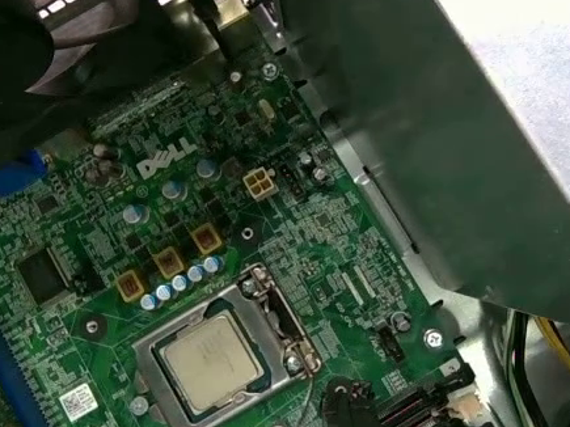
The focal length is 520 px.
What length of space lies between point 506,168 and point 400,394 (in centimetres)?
14.5

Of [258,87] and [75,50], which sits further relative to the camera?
[258,87]

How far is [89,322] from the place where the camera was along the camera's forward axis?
8.70 inches

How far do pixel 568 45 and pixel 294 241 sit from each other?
6.01 inches

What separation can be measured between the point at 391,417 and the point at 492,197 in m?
0.131

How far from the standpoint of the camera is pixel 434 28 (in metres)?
0.084

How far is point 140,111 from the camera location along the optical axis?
0.750ft

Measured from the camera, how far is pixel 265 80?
226 mm

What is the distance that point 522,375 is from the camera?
0.201 meters

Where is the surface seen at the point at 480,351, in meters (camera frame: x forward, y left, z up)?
(0.217, -0.083, -0.059)

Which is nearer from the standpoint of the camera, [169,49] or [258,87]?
[169,49]

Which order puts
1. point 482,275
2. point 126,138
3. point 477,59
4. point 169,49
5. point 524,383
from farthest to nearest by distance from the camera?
1. point 126,138
2. point 524,383
3. point 169,49
4. point 482,275
5. point 477,59

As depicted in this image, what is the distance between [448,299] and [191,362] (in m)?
0.111

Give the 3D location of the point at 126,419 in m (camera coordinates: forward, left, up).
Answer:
(0.218, 0.065, -0.084)

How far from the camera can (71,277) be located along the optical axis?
223 mm

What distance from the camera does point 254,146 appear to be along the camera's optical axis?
8.79 inches

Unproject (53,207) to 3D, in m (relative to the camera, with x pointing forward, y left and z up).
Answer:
(0.227, 0.099, 0.003)

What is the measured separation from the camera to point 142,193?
0.225 m

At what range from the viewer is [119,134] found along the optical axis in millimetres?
228

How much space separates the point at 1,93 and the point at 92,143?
3.29 inches

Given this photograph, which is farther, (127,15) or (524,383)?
(524,383)

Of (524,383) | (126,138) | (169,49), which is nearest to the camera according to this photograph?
(169,49)

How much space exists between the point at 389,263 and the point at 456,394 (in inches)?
2.23
